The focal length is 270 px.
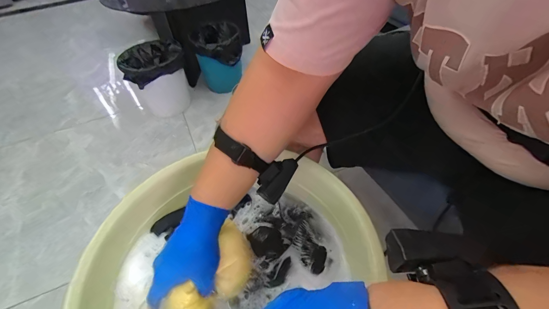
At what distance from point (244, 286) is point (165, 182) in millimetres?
225

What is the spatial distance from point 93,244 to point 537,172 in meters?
0.591

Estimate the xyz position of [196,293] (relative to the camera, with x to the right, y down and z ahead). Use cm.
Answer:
(-10.8, 19.3, 37.6)

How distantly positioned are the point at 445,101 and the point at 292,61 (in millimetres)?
220

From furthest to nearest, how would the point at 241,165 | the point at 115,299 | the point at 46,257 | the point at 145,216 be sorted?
1. the point at 46,257
2. the point at 145,216
3. the point at 115,299
4. the point at 241,165

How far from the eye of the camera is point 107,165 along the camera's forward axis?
4.146ft

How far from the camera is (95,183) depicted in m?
1.164

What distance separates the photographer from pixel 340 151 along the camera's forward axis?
50.4cm

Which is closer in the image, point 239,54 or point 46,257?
point 46,257

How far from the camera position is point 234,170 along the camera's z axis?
1.170 feet

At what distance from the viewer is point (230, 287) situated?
395 millimetres

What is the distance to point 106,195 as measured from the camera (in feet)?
3.631

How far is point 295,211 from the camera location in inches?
19.57

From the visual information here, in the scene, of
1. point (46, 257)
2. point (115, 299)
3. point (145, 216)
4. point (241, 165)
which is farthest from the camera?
point (46, 257)

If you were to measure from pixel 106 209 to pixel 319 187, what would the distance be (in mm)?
955

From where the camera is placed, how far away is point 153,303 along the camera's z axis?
14.88 inches

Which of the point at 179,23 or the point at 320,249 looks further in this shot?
the point at 179,23

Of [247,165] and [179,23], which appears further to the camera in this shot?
[179,23]

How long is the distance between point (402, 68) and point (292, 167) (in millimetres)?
257

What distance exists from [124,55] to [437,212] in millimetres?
1631

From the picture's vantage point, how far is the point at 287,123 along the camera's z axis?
1.233 feet

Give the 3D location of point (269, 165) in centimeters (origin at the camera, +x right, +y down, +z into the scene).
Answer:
(-0.7, 1.6, 39.0)

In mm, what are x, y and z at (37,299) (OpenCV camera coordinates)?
(-716, 439, 818)
